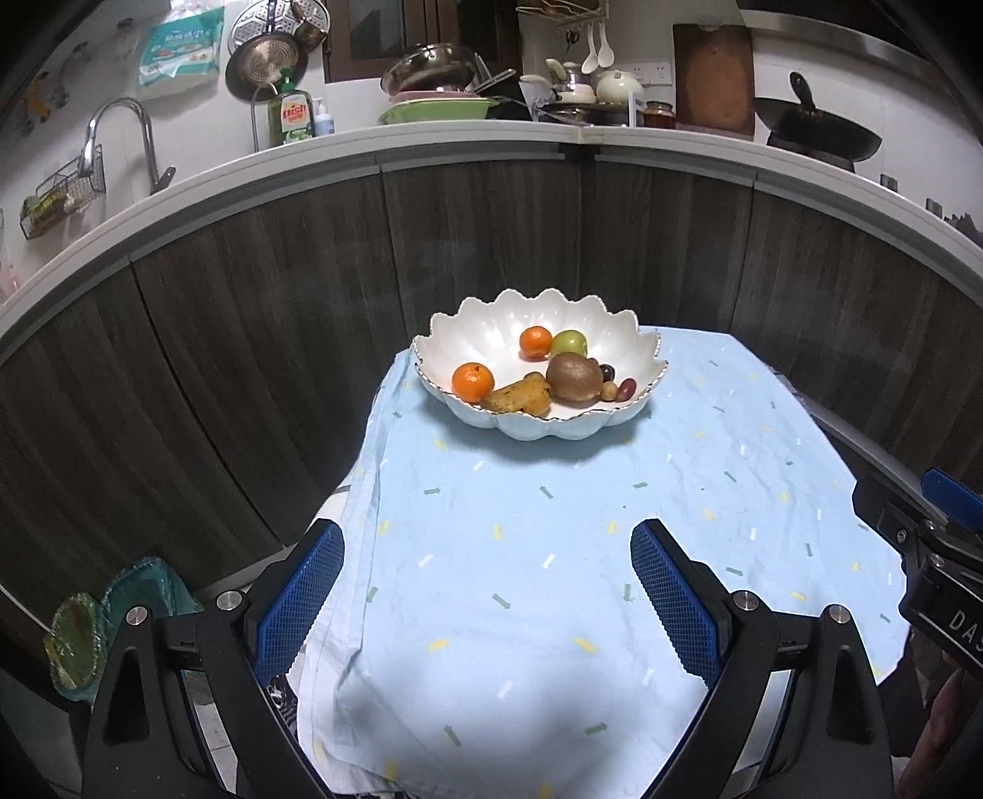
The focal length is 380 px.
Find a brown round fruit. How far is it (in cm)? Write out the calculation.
Position in the image: (575, 381)
Endpoints: (546, 372), (601, 384)
Size in pixels = sqrt((601 - 546)^2 + (384 - 372)^2) = 56 px
Real size ≈ 6.1 cm
Distance = focal length * real size / size in pixels = 380 * 6.1 / 56 = 41.4 cm
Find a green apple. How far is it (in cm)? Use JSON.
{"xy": [568, 339], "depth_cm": 44.5}
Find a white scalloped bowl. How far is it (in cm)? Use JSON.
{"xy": [483, 331], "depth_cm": 50.4}
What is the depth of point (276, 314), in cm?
48.8
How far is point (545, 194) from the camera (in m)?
0.659
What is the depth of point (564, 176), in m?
0.657
